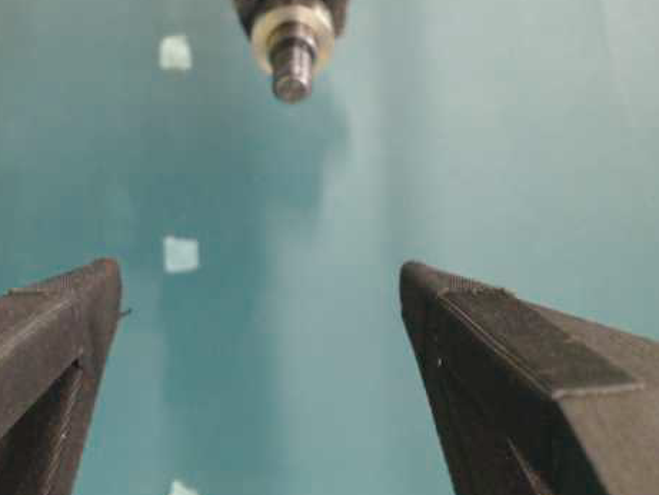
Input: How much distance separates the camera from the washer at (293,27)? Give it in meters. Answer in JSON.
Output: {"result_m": 0.238}
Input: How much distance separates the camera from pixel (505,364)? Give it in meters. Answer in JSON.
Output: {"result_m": 0.098}
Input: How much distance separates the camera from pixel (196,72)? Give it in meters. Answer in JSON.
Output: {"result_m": 0.321}
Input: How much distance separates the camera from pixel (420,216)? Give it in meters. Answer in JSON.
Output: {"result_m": 0.304}
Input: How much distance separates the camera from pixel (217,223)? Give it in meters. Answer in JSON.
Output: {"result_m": 0.295}
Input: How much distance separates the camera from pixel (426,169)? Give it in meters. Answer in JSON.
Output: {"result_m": 0.313}
